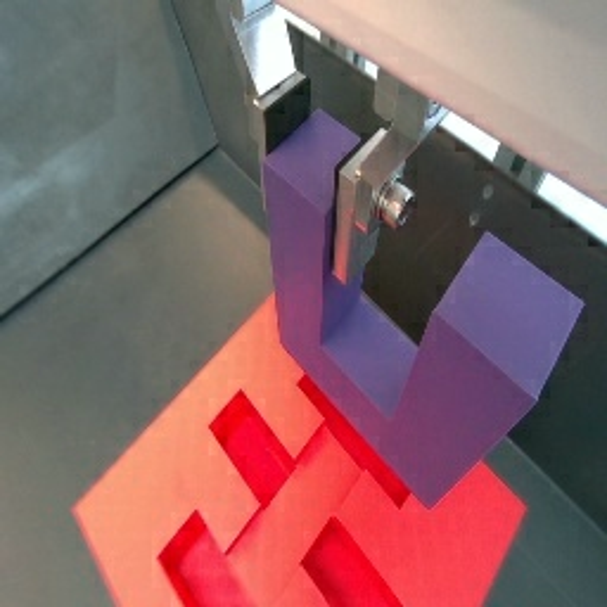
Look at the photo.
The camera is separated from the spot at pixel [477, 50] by 63 millimeters.
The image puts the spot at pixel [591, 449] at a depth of 285 millimeters.
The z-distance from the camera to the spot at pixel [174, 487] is 269 millimeters.
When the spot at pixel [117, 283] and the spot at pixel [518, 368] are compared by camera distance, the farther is the spot at pixel [117, 283].
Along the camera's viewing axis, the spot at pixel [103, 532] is 257 millimeters out.
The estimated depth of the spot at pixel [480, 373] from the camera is 107 millimeters.
